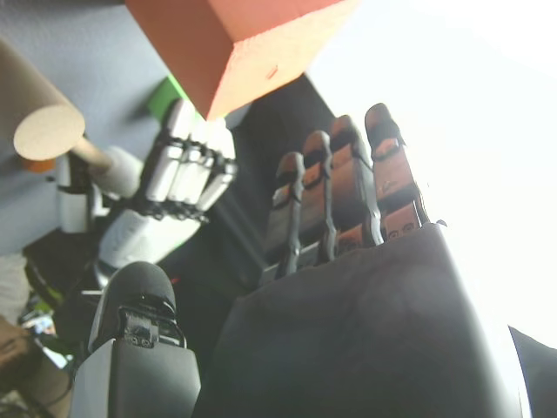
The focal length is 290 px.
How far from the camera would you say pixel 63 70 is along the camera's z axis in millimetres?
226

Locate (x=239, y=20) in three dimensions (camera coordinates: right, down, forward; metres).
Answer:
(-0.027, -0.094, 0.133)

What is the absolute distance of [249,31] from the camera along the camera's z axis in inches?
5.31

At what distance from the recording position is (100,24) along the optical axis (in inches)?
8.16

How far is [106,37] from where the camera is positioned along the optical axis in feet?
0.732

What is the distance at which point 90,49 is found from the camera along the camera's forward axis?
22.3 centimetres

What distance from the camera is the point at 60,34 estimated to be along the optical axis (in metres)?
0.192

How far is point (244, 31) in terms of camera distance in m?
0.134

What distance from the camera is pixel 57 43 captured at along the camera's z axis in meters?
0.197

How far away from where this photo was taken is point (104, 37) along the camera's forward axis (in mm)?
221
